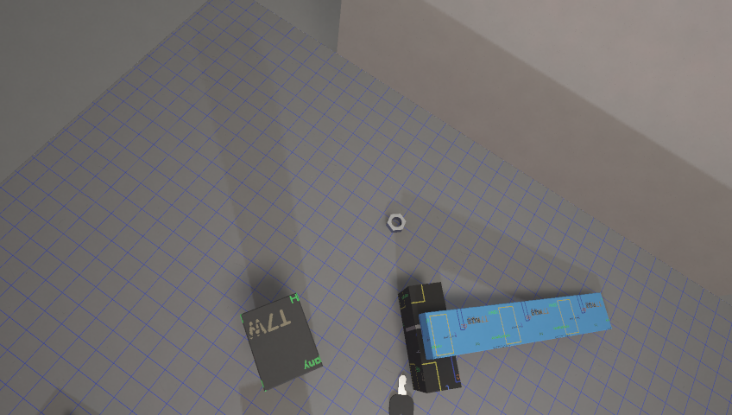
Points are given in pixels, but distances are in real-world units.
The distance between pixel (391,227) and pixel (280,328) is 20.8 cm.
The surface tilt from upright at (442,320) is 74°.
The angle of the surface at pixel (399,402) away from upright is 90°.
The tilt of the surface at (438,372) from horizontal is 0°.
